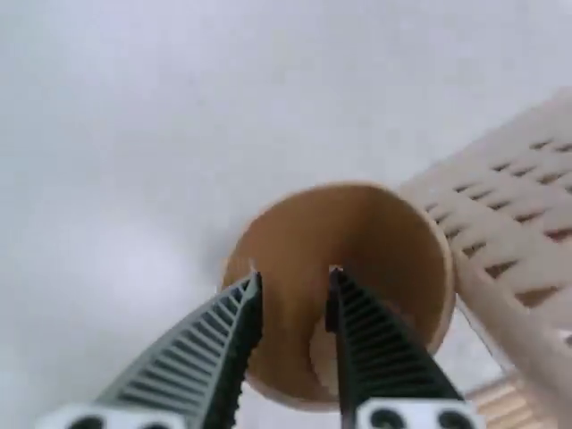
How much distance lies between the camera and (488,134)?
0.581 ft

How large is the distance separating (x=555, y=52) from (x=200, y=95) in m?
0.15

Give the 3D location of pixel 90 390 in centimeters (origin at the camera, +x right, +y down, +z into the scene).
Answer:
(-10.4, 10.1, 22.7)

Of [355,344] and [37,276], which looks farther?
[37,276]

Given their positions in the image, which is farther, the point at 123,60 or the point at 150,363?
the point at 123,60

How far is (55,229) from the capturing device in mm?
194

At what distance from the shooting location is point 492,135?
17.7cm

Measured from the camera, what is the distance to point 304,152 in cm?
18.1

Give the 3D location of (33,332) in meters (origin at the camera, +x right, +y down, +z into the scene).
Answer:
(-0.127, 0.064, 0.213)

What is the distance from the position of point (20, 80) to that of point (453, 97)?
0.18 m

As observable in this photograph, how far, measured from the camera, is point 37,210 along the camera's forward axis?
0.19 metres

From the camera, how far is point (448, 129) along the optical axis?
176 millimetres

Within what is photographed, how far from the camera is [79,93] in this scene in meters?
0.17

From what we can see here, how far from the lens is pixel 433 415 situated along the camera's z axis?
0.07 m

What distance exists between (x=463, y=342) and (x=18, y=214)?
0.747 ft

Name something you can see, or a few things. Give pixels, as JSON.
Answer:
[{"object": "paper cup", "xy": [376, 233]}]

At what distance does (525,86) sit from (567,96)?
1.7cm
